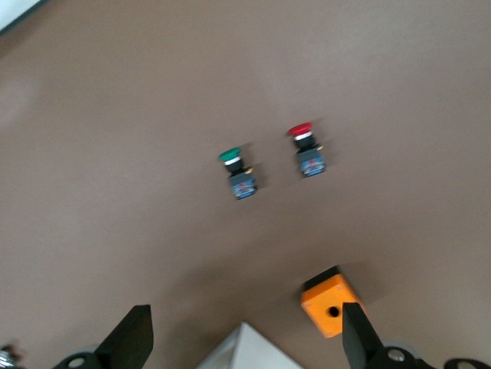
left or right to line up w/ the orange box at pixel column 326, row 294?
Right.

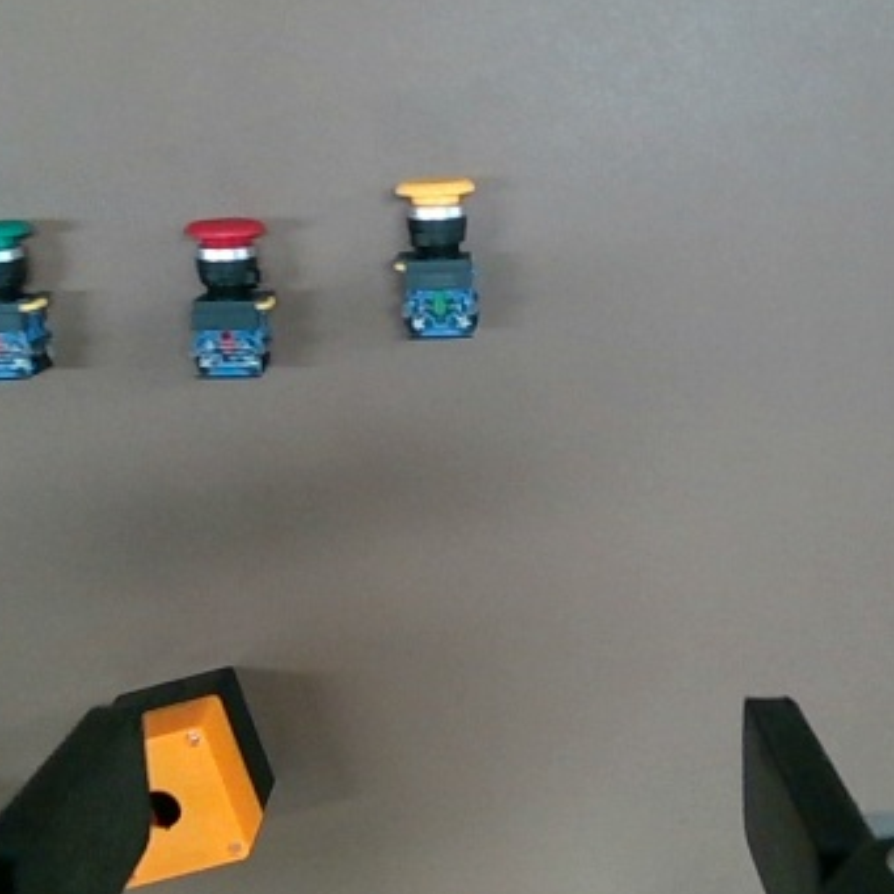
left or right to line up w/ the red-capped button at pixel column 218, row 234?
Left.

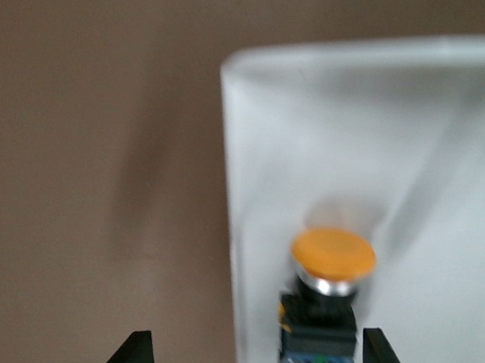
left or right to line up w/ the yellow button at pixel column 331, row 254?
Right.

